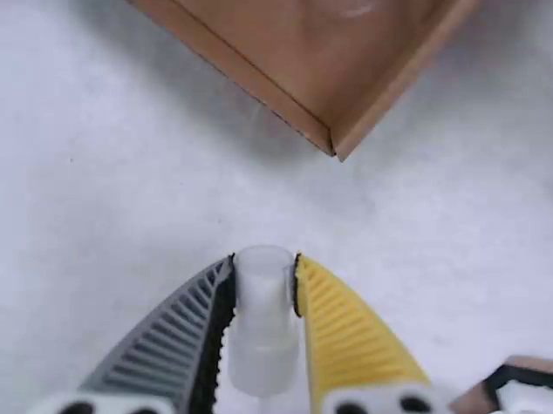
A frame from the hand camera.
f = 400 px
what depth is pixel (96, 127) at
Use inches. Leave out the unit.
6.8
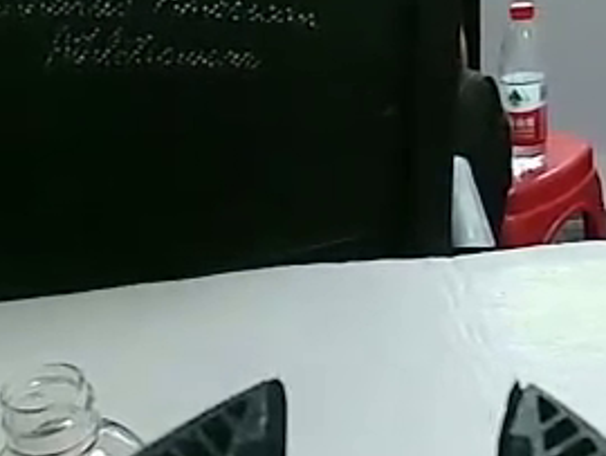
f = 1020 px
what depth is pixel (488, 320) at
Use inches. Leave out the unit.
18.7
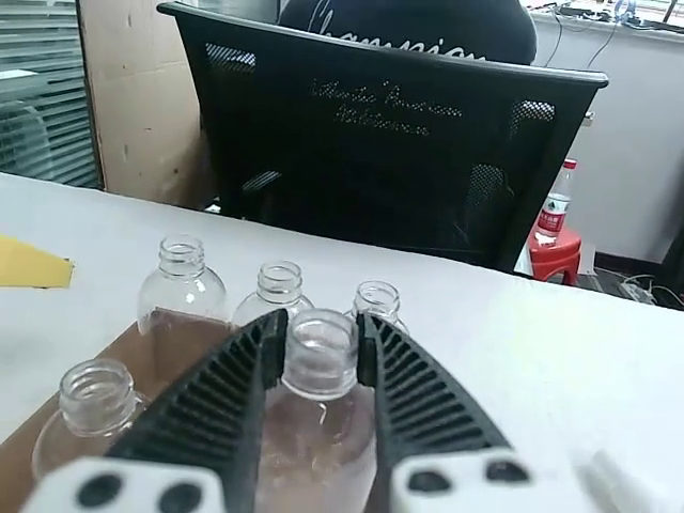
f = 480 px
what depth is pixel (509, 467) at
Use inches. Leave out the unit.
3.1
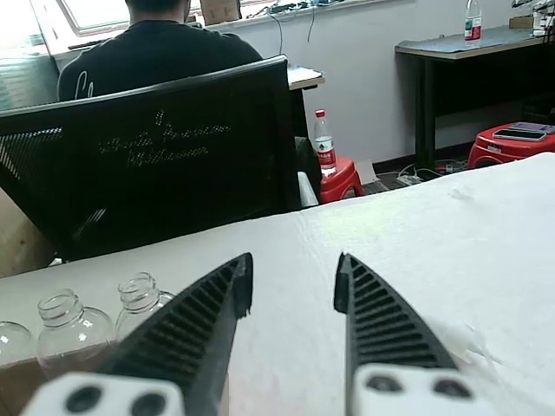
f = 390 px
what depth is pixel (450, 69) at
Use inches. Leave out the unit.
74.4
